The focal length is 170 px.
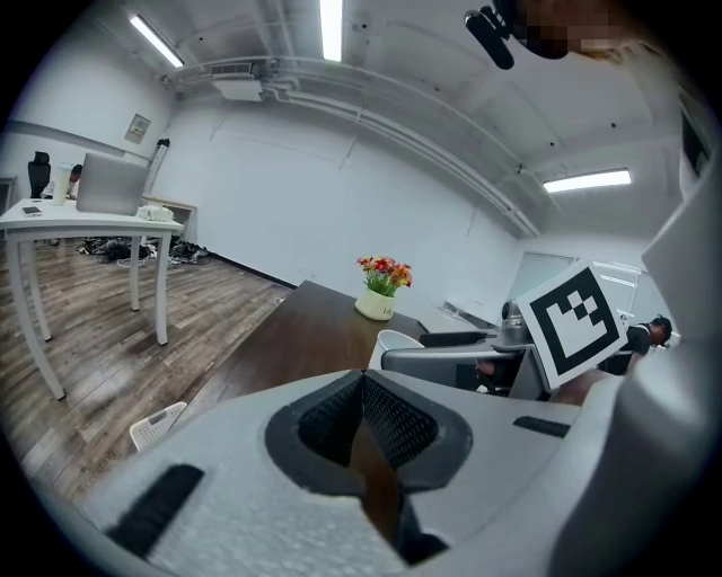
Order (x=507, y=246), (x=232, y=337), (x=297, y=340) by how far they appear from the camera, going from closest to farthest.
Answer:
(x=297, y=340)
(x=232, y=337)
(x=507, y=246)

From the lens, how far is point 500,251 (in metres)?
2.860

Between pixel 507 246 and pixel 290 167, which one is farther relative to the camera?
pixel 507 246

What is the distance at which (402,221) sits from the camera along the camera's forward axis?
2592 millimetres

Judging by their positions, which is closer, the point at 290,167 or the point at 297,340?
the point at 297,340

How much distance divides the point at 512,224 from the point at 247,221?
5089mm

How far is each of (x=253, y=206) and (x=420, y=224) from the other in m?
2.715

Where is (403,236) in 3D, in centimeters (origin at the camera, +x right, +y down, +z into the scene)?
(69.5, -82.5, 264.1)

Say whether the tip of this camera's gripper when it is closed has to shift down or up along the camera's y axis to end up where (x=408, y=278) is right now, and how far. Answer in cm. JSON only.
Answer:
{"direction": "up", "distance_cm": 7.6}

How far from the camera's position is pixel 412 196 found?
2527 millimetres

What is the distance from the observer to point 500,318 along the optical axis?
2908mm

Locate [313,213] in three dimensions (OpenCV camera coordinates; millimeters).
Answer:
(-722, -1127, 2433)

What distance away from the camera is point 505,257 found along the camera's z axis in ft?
9.496

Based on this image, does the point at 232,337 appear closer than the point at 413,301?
Yes

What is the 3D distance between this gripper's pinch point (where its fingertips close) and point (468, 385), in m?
0.075

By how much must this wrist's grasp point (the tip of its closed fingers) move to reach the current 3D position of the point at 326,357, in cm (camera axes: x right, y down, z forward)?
(-6.1, 5.9, 14.4)

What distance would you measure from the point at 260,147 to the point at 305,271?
88.55 inches

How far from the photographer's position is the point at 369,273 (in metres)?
0.497

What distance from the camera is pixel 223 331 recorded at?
3.706 ft

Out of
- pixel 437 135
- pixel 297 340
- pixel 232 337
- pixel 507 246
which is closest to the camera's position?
pixel 297 340

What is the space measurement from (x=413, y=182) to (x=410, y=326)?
9.062 ft

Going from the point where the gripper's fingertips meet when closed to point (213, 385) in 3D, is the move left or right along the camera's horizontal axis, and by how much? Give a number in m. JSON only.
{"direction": "left", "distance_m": 0.154}

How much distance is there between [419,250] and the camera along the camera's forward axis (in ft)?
8.901

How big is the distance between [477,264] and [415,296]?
4.649 feet

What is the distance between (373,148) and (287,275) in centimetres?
251.7

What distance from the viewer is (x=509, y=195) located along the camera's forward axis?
7.773 ft

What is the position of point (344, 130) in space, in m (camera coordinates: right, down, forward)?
(-0.255, -2.566, 2.181)
